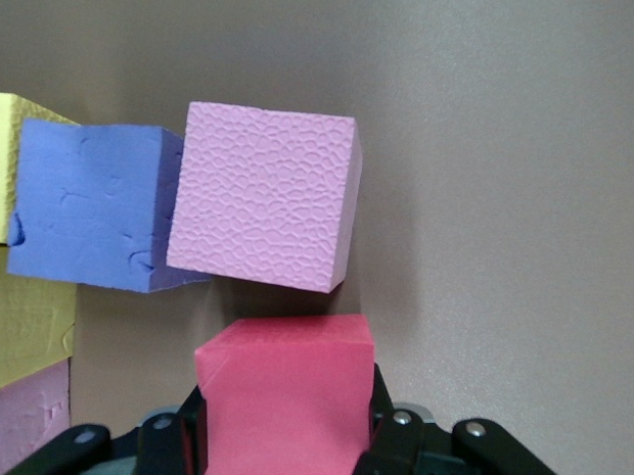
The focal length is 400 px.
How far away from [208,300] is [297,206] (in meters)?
0.09

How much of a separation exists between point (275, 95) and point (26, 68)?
0.14 meters

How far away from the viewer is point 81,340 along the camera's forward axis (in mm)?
211

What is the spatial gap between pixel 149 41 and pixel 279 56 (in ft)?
0.23

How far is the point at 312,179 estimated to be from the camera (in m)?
0.13

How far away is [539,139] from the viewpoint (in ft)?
0.59

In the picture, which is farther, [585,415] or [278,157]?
[585,415]

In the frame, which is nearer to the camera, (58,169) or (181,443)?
(181,443)

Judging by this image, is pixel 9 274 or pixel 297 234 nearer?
pixel 297 234

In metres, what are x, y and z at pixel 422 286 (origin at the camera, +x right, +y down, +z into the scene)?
(0.050, 0.023, 0.187)

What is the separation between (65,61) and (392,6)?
0.576ft

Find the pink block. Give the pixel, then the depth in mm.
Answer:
(262, 195), 135 mm

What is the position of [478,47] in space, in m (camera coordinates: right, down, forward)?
(0.076, -0.090, 0.185)

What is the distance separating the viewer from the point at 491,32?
0.18 meters

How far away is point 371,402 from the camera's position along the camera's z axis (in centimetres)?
12.8

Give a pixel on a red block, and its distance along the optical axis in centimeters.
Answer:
[285, 400], 12.3 centimeters

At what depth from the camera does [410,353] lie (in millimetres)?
187

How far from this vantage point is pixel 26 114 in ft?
0.52

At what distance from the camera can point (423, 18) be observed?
18.8 cm
